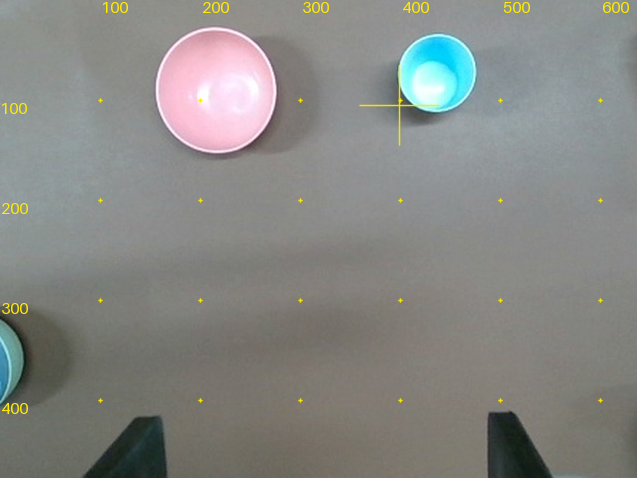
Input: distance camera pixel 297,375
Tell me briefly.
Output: That's 68.3 centimetres.
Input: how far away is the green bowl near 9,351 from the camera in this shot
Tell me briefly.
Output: Depth: 67.7 centimetres.
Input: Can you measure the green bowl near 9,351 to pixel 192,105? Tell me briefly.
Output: My estimate is 36.0 centimetres.
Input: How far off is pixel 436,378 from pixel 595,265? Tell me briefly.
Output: Roughly 22.7 centimetres in a straight line.
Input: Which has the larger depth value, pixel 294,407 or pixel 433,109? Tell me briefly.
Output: It would be pixel 294,407.
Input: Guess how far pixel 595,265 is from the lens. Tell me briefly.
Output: It's roughly 60.5 centimetres from the lens.
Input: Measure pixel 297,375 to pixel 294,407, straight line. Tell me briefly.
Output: Straight line: 4.2 centimetres.
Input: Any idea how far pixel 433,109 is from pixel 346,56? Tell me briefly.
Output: Just about 12.9 centimetres.
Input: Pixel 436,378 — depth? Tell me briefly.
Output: Around 65.3 centimetres.
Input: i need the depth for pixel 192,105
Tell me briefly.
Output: Roughly 63.6 centimetres from the viewpoint.
